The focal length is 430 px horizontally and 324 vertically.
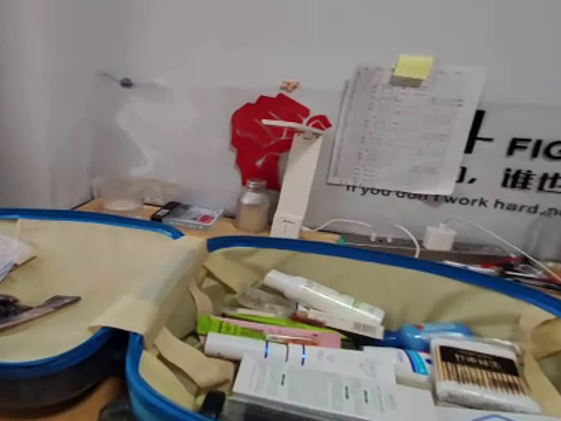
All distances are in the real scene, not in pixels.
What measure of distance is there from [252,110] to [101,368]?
2.017ft

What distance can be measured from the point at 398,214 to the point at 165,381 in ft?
2.067

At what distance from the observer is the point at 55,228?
62.2cm

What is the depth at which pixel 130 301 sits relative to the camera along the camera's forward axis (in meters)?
0.412

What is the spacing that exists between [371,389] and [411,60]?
2.048ft

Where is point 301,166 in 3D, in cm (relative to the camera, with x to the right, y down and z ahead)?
(3.8, -11.5, 82.8)

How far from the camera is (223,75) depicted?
1289 mm

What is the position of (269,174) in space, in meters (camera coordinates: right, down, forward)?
(-0.023, -0.100, 0.862)

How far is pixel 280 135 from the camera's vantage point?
0.837 m

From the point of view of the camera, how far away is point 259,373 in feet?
1.419

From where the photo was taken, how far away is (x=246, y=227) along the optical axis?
0.878m

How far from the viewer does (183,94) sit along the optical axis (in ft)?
3.505

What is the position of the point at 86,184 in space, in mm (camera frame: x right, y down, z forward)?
(-458, -81, 972)

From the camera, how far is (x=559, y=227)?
33.24 inches

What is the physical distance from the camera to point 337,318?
529 millimetres

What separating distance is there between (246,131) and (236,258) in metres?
0.390
